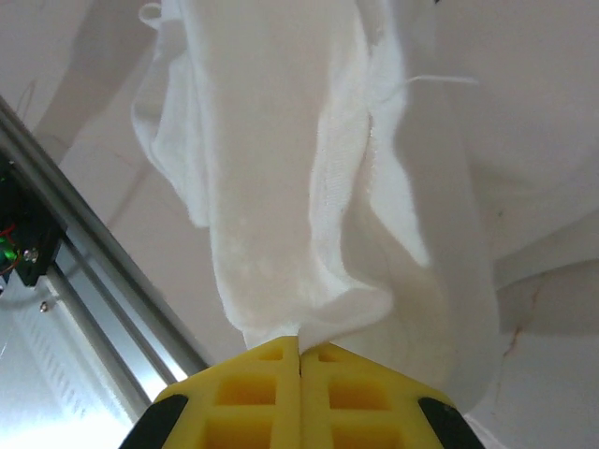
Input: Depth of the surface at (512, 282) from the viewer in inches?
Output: about 5.6 inches
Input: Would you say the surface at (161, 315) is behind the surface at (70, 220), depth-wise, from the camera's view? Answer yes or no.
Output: no
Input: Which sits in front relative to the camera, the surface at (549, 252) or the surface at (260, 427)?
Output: the surface at (260, 427)
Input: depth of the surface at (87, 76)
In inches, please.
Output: about 13.0 inches
